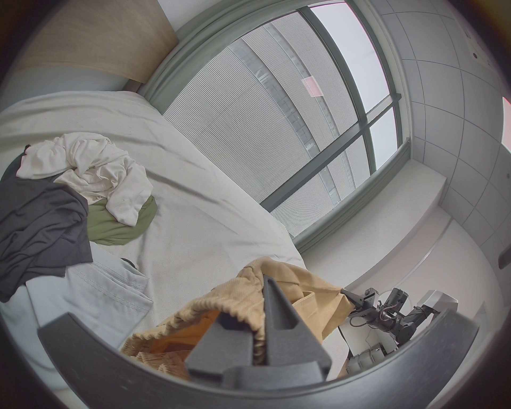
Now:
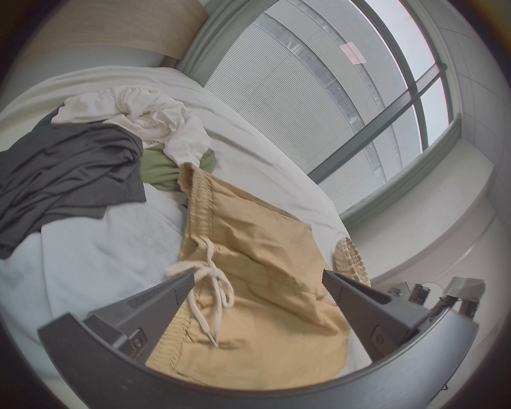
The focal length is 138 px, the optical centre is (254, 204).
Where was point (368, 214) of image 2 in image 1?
[321, 236]
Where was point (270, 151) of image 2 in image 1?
[220, 186]
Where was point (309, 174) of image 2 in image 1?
[264, 200]
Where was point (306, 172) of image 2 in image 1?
[261, 199]
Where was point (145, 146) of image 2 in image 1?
[91, 202]
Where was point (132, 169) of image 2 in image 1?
[80, 229]
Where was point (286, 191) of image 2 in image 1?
[230, 228]
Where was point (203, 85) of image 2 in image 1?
[162, 112]
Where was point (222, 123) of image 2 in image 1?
[171, 161]
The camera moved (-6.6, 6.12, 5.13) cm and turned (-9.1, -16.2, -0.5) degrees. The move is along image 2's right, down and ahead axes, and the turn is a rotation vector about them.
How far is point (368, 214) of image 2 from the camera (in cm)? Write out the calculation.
Match in image 1: (321, 236)
Lens distortion: too large to triangulate
Estimated depth ≈ 154.9 cm
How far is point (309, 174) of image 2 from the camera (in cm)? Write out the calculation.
Match in image 1: (264, 200)
Lens distortion: small
With the camera's turn undone = (264, 200) rotated by (9.1, 16.2, 0.5) degrees = (306, 177)
Disparity in x = 306 - 309 = -3 px, too small to triangulate
Estimated depth ≈ 144.0 cm
